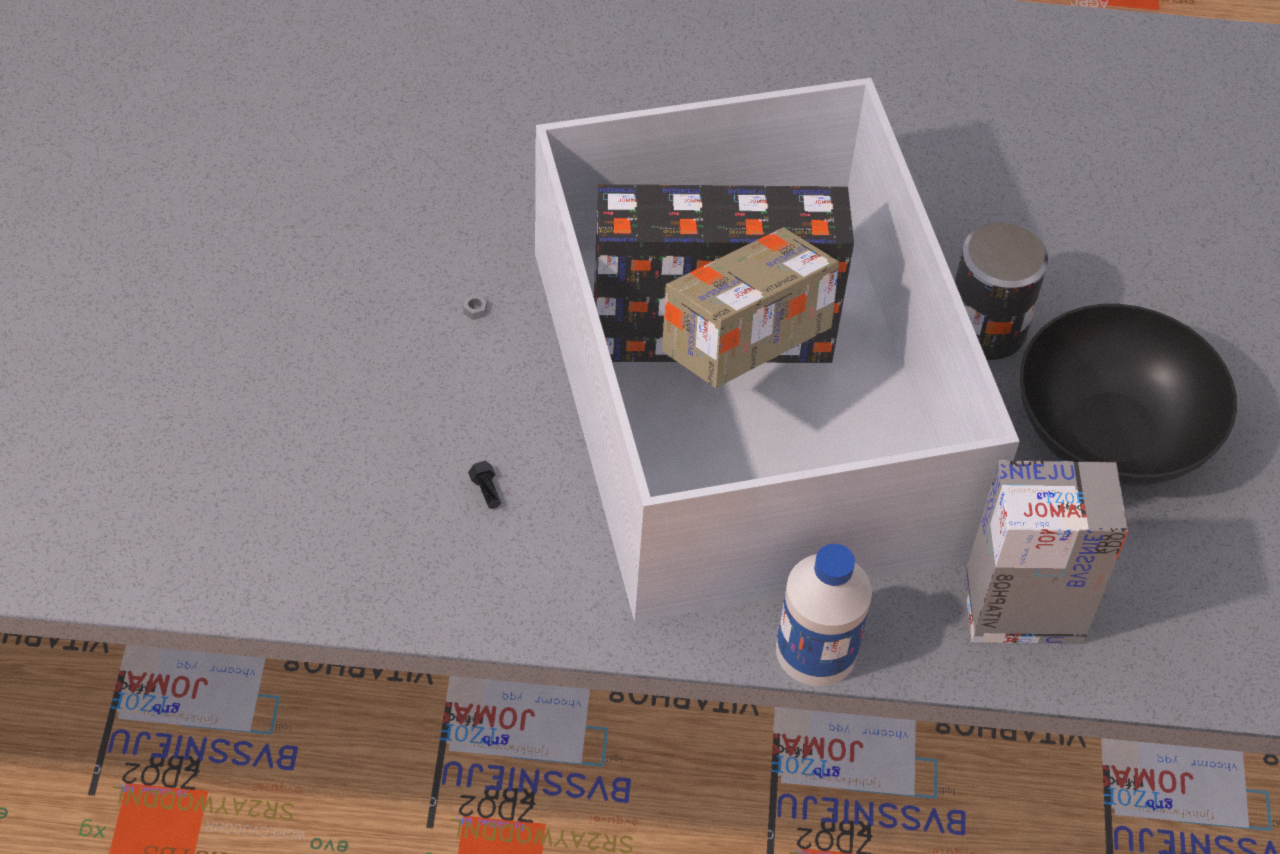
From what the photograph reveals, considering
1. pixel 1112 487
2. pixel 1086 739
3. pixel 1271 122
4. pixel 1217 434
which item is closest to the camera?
pixel 1112 487

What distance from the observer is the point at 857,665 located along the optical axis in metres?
1.797

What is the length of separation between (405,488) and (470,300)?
0.204 metres

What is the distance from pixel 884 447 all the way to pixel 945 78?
0.460 m

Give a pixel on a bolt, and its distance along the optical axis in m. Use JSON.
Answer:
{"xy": [485, 482], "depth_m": 1.869}

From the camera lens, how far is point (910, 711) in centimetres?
179.1

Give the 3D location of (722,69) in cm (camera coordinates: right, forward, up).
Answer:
(8.1, 218.6, 35.2)

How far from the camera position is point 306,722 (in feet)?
8.212

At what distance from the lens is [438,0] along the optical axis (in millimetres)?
2226

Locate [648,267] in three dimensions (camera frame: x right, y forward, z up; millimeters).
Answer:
(7, 1860, 133)

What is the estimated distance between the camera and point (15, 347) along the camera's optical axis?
1.950m

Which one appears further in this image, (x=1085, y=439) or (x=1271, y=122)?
(x=1271, y=122)

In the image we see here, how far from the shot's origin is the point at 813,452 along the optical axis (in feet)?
6.285

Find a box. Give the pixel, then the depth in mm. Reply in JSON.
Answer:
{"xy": [1044, 551], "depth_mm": 1703}

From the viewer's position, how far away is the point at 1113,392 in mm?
1966

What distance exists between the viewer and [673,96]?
2.162 metres

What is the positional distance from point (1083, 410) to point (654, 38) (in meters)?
0.586

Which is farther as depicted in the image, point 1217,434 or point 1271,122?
point 1271,122

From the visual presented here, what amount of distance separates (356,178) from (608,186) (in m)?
0.324
